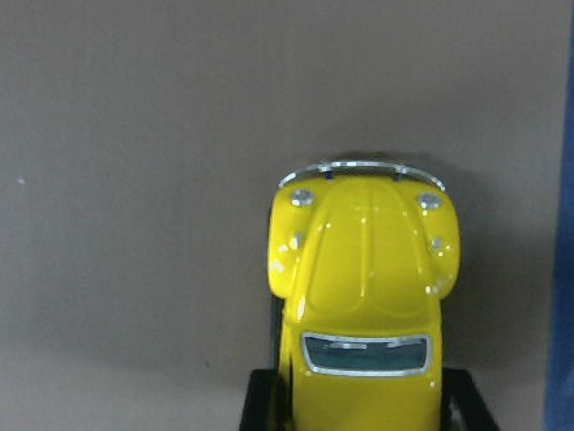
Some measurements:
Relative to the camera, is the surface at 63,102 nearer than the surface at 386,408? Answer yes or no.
No
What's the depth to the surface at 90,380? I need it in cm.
17.5
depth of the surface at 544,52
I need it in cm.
15.6
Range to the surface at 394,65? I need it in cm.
15.7
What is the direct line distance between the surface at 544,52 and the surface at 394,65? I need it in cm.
4.0
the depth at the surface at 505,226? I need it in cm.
16.4
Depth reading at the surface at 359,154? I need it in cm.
16.2
